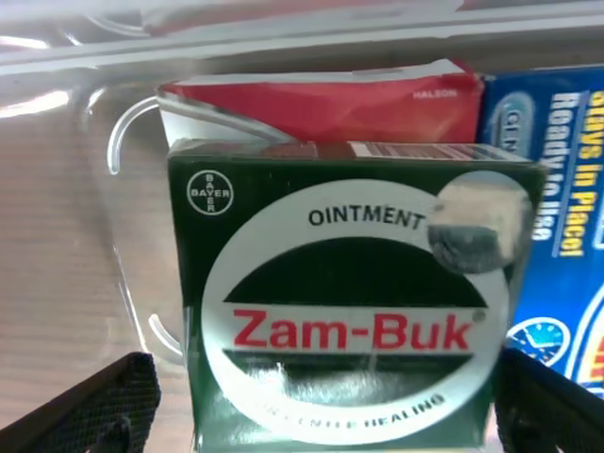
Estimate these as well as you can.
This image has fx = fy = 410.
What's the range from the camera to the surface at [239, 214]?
Looks like 7.1 cm.
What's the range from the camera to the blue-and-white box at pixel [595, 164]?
Looks like 9.8 cm.
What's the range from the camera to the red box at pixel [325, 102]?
Looks like 9.0 cm.
